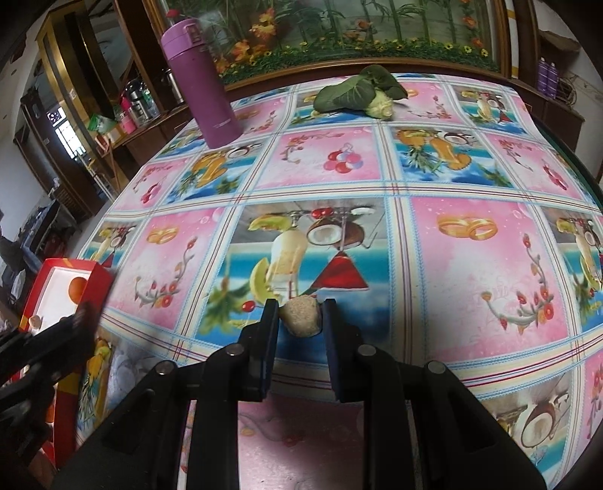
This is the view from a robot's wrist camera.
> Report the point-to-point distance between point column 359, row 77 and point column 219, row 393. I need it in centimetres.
roughly 37.7 centimetres
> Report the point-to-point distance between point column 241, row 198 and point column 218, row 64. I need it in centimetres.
roughly 130.2 centimetres
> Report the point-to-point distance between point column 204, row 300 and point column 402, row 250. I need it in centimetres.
roughly 14.5 centimetres
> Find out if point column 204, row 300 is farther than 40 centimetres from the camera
no
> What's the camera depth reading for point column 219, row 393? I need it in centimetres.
roughly 5.7 centimetres
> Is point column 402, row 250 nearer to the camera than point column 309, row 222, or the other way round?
point column 402, row 250
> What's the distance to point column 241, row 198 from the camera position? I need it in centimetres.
roughly 22.5 centimetres
